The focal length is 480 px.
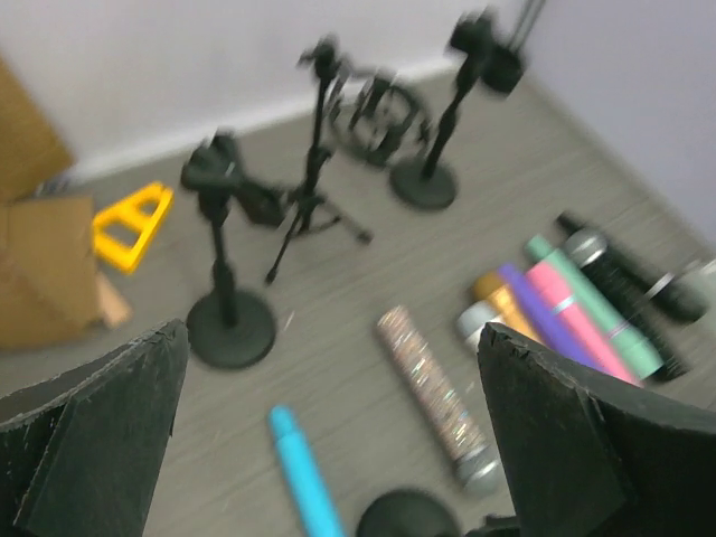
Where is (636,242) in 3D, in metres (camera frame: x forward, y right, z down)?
(0.779, 0.442, -0.042)

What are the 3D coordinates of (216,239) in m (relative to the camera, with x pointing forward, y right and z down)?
(0.416, -0.123, -0.025)

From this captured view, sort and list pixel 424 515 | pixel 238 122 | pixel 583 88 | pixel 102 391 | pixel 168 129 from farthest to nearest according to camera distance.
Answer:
pixel 583 88
pixel 238 122
pixel 168 129
pixel 424 515
pixel 102 391

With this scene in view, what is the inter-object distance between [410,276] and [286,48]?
388 millimetres

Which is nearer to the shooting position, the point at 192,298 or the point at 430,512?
the point at 430,512

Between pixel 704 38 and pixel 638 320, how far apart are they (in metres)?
0.45

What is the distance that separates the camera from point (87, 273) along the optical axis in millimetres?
571

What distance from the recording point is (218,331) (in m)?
0.56

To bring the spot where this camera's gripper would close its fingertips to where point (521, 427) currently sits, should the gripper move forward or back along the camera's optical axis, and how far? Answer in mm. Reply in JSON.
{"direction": "back", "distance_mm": 32}

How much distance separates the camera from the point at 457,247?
710mm

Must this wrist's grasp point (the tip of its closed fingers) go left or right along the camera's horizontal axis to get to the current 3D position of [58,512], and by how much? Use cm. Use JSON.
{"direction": "left", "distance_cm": 4.3}

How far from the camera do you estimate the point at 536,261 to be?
2.362ft

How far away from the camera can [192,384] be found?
0.55 m

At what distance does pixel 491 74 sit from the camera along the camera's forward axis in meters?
0.54

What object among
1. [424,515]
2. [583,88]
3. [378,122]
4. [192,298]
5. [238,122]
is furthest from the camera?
[583,88]

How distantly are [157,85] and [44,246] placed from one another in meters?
0.26

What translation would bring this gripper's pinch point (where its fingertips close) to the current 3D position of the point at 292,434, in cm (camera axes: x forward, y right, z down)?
(36.2, -6.3, 15.8)

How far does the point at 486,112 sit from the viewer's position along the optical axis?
2.890 ft

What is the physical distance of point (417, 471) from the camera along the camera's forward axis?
0.54 m

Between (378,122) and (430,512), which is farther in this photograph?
(430,512)

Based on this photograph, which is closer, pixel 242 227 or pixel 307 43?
pixel 242 227

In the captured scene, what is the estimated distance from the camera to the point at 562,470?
9.7 centimetres

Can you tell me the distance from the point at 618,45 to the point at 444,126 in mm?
435

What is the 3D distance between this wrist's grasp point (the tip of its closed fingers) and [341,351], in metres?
0.46

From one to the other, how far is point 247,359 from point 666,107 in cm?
79.5

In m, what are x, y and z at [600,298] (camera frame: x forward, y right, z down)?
(0.676, 0.335, 0.041)

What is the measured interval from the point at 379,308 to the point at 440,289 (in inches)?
3.66
